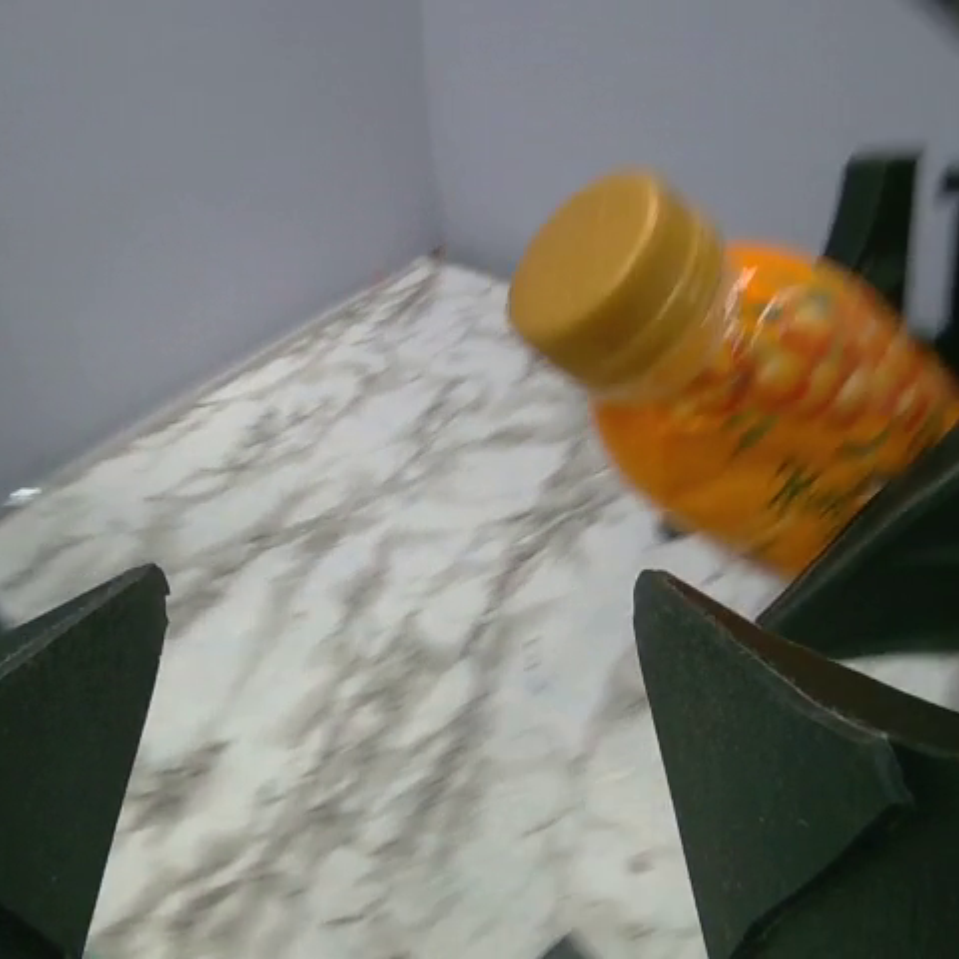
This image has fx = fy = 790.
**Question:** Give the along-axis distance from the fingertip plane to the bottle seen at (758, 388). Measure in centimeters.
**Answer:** Approx. 2.9 cm.

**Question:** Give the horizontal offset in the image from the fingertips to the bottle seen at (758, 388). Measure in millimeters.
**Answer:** 69 mm to the right.

